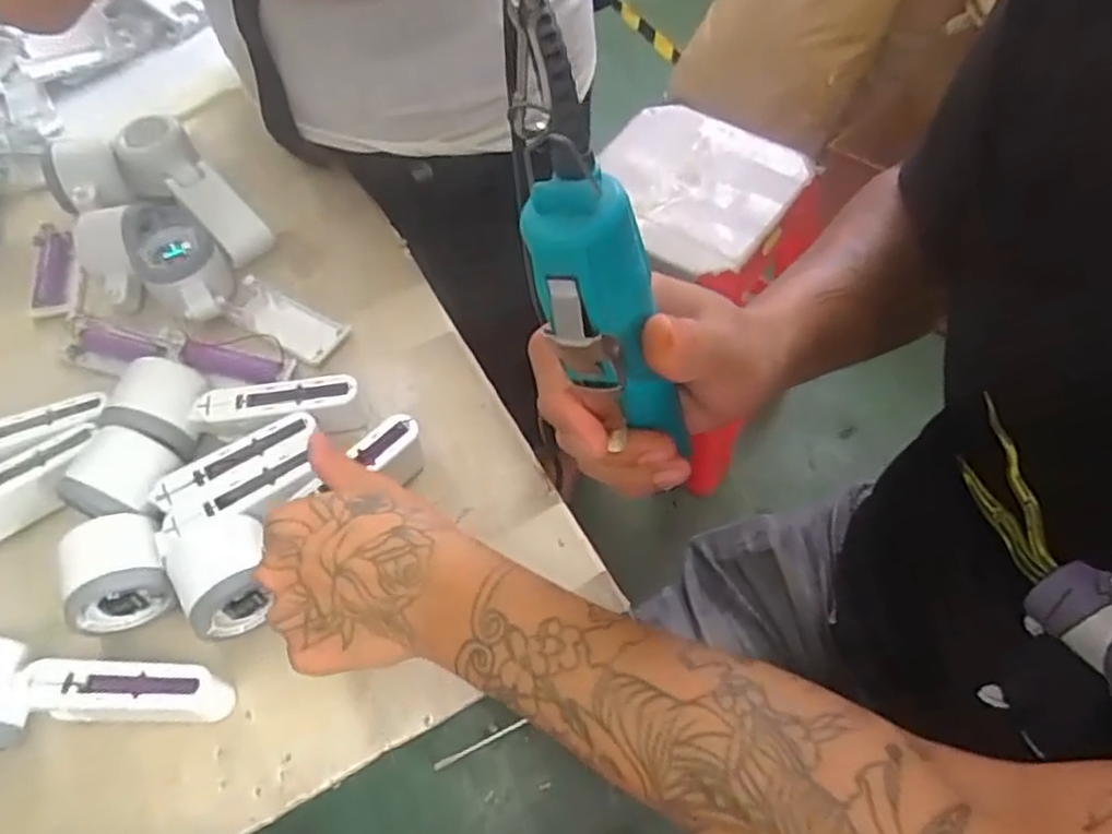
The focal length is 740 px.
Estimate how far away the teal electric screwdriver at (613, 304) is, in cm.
25.4
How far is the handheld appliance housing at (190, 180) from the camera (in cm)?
60.1
